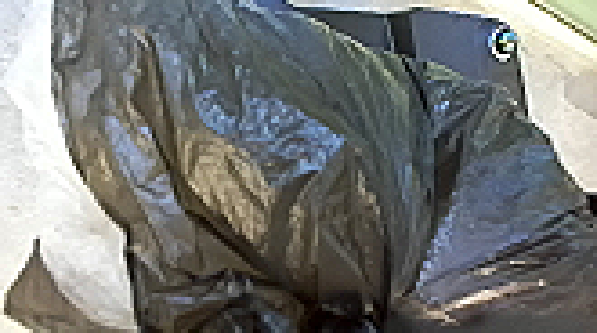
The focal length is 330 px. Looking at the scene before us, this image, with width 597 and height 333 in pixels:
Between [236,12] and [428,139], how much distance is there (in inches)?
3.95

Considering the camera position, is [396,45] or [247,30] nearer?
[247,30]

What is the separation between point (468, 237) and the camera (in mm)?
119

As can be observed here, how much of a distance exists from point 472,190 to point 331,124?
6.2cm

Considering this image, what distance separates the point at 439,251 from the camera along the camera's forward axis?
0.394 feet

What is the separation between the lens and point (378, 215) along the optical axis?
0.111m

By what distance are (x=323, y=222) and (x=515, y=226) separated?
7.7 cm

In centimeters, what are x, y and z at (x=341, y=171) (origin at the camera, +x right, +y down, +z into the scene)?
(1.5, 0.2, 11.7)

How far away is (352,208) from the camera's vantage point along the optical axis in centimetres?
11.4

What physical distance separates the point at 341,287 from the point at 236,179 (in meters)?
0.056

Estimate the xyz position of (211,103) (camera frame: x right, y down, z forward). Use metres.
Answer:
(-0.034, -0.025, 0.127)

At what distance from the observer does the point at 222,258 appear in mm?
129

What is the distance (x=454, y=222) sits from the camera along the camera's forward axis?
0.402 ft

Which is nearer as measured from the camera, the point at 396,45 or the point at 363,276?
the point at 363,276

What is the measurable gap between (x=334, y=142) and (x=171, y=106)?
0.064 m

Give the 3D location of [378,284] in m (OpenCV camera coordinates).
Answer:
(0.027, 0.040, 0.113)

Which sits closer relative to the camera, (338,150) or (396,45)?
(338,150)

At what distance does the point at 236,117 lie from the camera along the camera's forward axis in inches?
5.08

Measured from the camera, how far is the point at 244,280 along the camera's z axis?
0.426 feet

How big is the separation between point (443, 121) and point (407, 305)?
0.292 feet

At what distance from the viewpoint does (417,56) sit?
1.733ft
